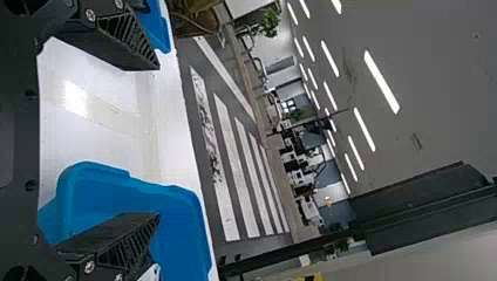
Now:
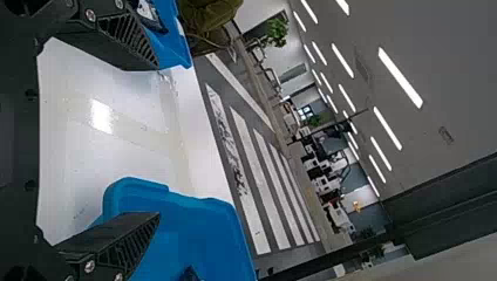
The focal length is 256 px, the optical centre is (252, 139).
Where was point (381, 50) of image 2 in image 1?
[367, 54]
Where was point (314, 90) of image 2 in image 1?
[300, 85]
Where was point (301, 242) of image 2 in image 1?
[271, 232]
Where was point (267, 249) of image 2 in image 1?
[237, 237]
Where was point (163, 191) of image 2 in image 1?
[124, 176]
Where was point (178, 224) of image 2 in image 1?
[140, 208]
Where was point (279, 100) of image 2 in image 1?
[264, 90]
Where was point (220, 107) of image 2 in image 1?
[204, 91]
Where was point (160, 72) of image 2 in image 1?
hidden
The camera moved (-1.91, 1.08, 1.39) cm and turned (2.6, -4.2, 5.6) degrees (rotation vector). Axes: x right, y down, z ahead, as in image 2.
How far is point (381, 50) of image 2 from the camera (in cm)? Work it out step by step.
Same point in image 1: (367, 54)
Lens distortion: small
With the camera's turn undone = (367, 54) rotated by (-2.6, 4.2, -5.6) degrees = (380, 52)
Disparity in y = 52 − 50 = 2 px, too small to triangulate
Depth by eye ≈ 441.2 cm
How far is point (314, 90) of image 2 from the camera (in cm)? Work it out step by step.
Same point in image 1: (300, 85)
Lens distortion: small
With the camera's turn undone = (300, 85) rotated by (-2.6, 4.2, -5.6) degrees = (314, 91)
Disparity in y = 91 − 90 = 1 px, too small to triangulate
Depth by eye ≈ 807.4 cm
